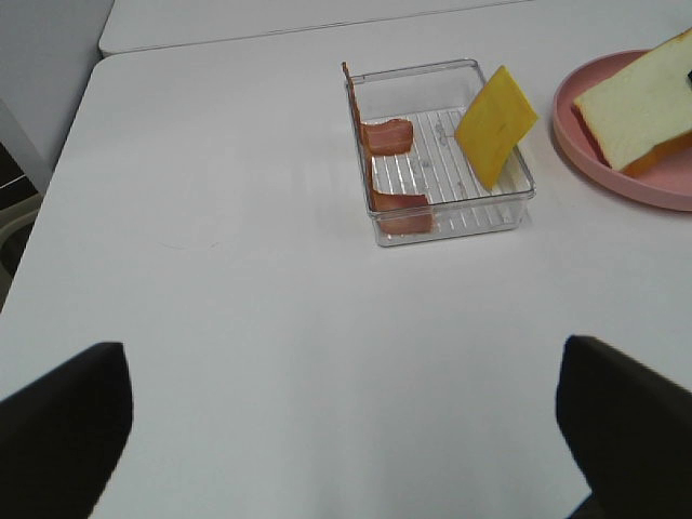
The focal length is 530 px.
For the pink plate at pixel <664, 186>, the stationary target, which direction must the cheese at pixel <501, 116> be moved horizontally in the image?
Answer:
right
Does moving the gripper forward 20 cm result in the fingertips stopping short of the cheese? Yes or no?
Answer:
yes
